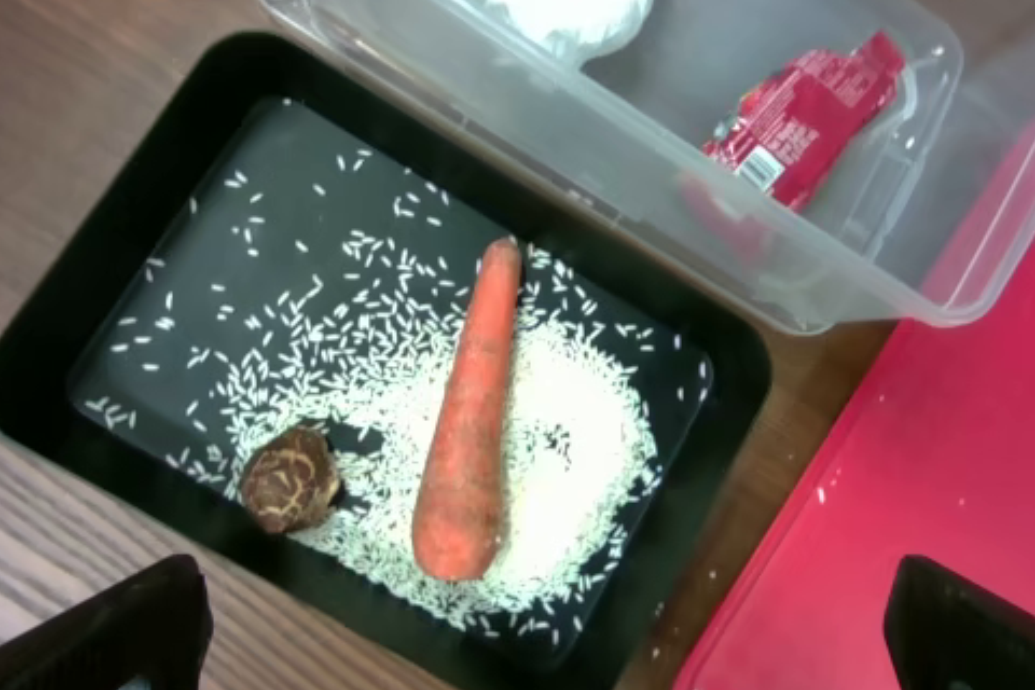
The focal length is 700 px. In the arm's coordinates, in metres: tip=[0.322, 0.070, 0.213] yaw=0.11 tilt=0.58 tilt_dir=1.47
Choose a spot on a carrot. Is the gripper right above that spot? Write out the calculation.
Carrot: pixel (458, 516)
Spot straight below the gripper: (481, 480)
Offset right in the image ≈ -0.008 m
Offset up in the image ≈ -0.013 m
Image right, in the arm's axes = (cos(yaw), sin(yaw)) = (cos(0.11), sin(0.11)) = (0.994, 0.110)
Image up, in the arm's axes = (-sin(yaw), cos(yaw)) = (-0.110, 0.994)
Move = offset right · image right + offset up · image up = -0.008 · (0.994, 0.110) + (-0.013) · (-0.110, 0.994) = (-0.007, -0.014) m
Target = tip + move = (0.322, 0.070) + (-0.007, -0.014) = (0.315, 0.056) m
Distance to move = √((-0.007)² + (-0.014)²) = 0.016 m
Lined up (within 0.02 m)? 0.016 < 0.02, so yes
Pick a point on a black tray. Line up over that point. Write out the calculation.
Black tray: pixel (242, 123)
Spot straight below the gripper: (481, 480)
Offset right in the image ≈ -0.110 m
Offset up in the image ≈ 0.155 m
Image right, in the arm's axes = (cos(yaw), sin(yaw)) = (cos(0.11), sin(0.11)) = (0.994, 0.110)
Image up, in the arm's axes = (-sin(yaw), cos(yaw)) = (-0.110, 0.994)
Move = offset right · image right + offset up · image up = -0.110 · (0.994, 0.110) + 0.155 · (-0.110, 0.994) = (-0.126, 0.142) m
Target = tip + move = (0.322, 0.070) + (-0.126, 0.142) = (0.196, 0.212) m
Distance to move = √((-0.126)² + 0.142²) = 0.190 m
Lined up already (within 0.02 m)? 0.190 ≥ 0.02, so no
